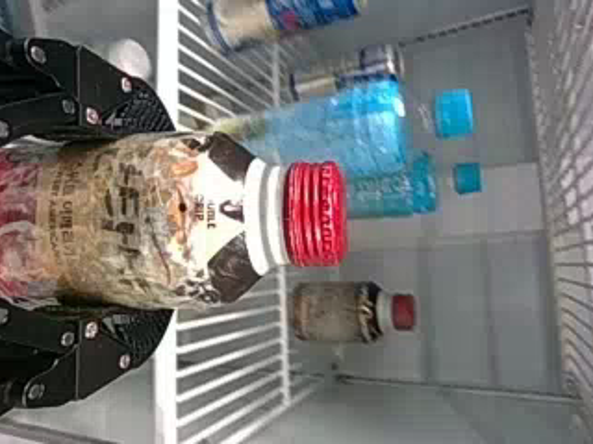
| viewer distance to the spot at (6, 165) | 142 mm |
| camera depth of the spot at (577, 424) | 370 mm |
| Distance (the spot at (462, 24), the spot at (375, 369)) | 483 mm |
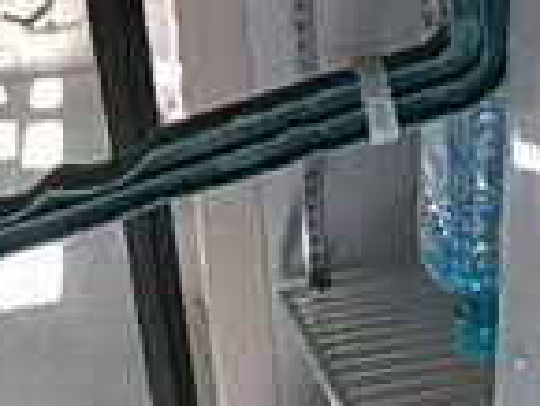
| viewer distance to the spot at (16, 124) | 750 mm |
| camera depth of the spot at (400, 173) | 787 mm |
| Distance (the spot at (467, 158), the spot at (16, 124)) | 478 mm |
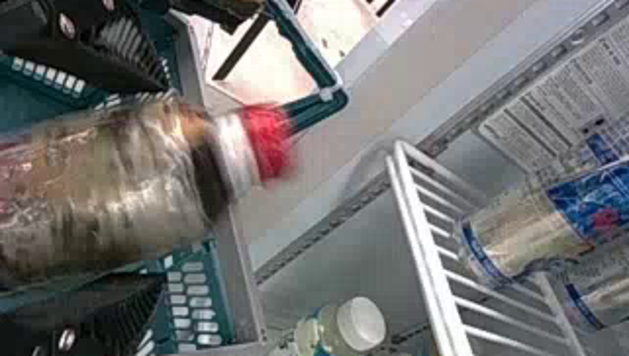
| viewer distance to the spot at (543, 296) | 341 mm |
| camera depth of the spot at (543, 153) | 360 mm |
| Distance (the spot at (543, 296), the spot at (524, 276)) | 102 mm |
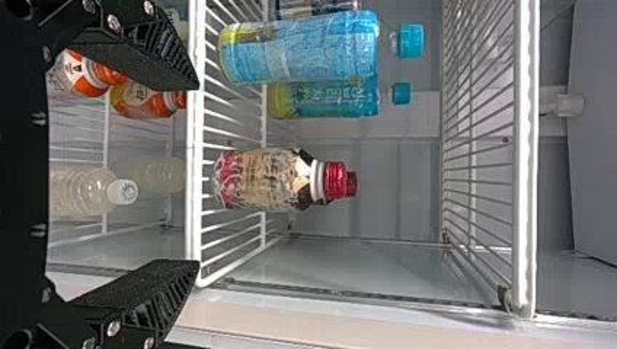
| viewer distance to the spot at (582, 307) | 280 mm |
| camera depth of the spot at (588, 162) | 465 mm |
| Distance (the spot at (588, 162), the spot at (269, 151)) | 476 mm |
